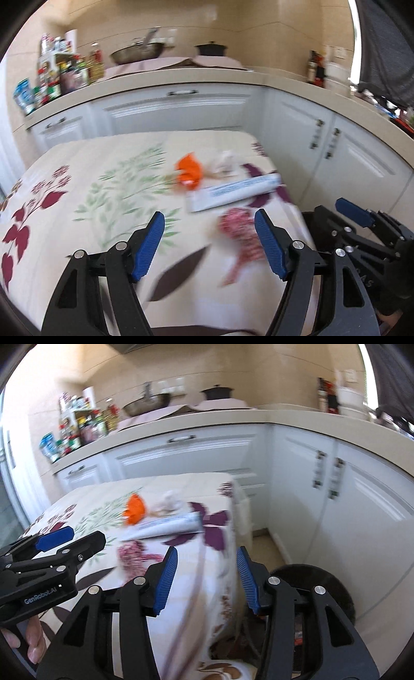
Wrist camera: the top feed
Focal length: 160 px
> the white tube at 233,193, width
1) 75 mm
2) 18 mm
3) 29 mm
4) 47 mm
3
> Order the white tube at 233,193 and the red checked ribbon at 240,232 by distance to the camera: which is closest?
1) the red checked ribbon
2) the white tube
1
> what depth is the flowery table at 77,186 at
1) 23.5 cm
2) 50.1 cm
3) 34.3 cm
1
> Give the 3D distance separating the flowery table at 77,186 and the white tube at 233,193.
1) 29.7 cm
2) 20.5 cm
1
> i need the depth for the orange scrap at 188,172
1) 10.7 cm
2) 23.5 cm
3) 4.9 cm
2
